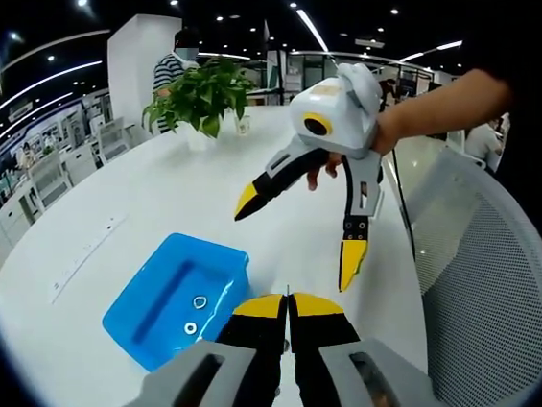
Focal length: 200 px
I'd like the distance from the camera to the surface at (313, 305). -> The depth is 91 millimeters.
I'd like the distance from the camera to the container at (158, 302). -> The depth is 213 millimeters.
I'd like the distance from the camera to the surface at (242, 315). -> The depth is 82 millimeters.
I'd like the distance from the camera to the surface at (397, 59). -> The depth is 3820 millimeters.
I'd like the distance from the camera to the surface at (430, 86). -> The depth is 3089 millimeters.
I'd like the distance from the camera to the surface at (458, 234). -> The depth is 213 millimeters.
